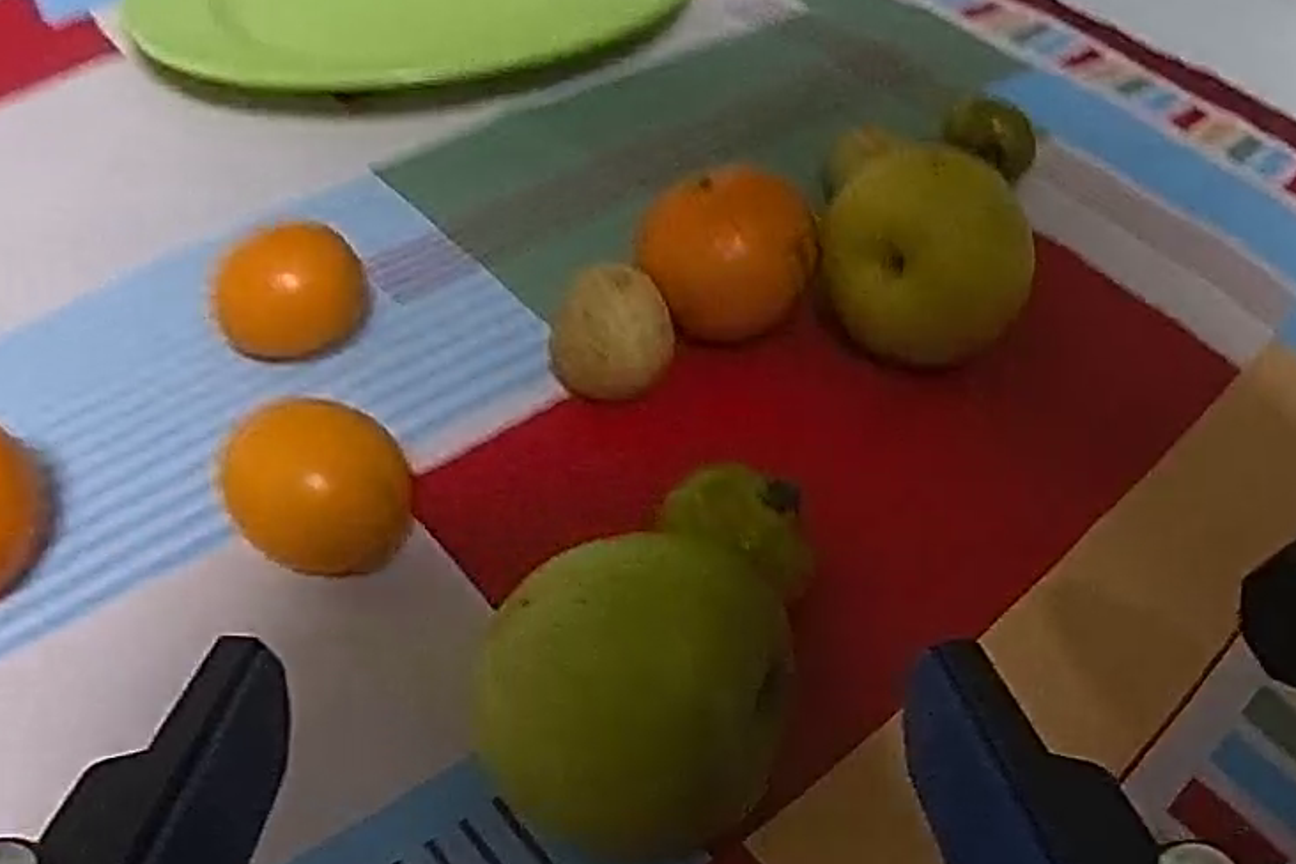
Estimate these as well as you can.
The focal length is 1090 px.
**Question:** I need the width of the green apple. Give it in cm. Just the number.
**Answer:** 4.4

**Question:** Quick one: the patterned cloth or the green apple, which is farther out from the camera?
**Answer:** patterned cloth

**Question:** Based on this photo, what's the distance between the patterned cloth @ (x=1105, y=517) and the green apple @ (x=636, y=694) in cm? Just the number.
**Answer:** 12.9

